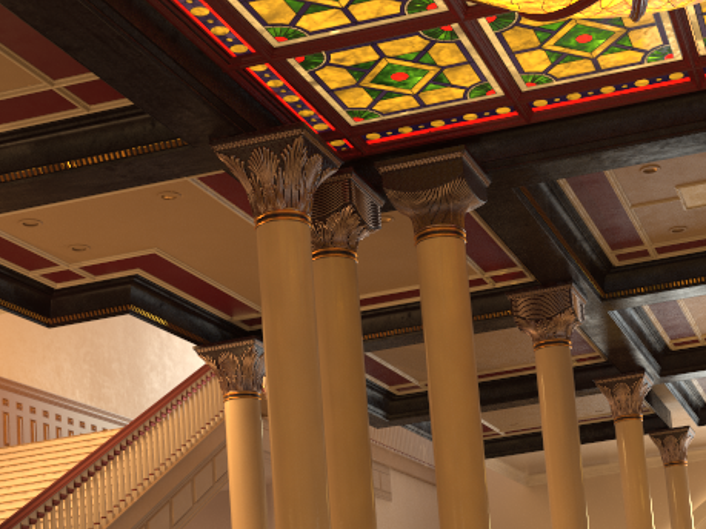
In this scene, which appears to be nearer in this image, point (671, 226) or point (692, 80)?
point (692, 80)

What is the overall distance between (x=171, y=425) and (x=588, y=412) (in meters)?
6.50

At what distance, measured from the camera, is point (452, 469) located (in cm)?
910

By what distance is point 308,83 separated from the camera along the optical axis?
928 centimetres

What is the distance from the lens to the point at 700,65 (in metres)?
9.11

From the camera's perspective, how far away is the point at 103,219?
11426 millimetres

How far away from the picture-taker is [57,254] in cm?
1213

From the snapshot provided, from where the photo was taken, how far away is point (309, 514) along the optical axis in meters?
8.55

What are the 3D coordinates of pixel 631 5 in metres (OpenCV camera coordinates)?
(1.50, -1.42, 7.45)

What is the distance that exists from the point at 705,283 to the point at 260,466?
4.76 metres

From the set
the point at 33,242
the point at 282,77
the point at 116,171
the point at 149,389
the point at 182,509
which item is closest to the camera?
the point at 282,77

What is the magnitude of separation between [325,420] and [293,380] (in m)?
0.85

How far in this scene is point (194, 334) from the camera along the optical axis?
45.3 feet

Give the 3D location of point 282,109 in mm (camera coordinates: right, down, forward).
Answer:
(-462, -1021, 9583)

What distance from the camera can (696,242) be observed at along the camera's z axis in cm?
1275

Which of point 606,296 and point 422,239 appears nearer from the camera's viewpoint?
point 422,239

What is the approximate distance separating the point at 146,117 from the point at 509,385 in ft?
29.1

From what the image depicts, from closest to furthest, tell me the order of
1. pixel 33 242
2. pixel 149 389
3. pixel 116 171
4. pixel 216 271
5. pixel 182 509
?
1. pixel 116 171
2. pixel 33 242
3. pixel 216 271
4. pixel 182 509
5. pixel 149 389

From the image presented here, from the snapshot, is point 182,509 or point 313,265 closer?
point 313,265

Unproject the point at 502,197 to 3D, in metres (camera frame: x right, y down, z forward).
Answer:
(1.14, -0.52, 10.56)

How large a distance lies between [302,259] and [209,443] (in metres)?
8.68

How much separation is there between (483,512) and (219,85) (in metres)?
3.26

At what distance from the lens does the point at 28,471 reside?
18193 mm
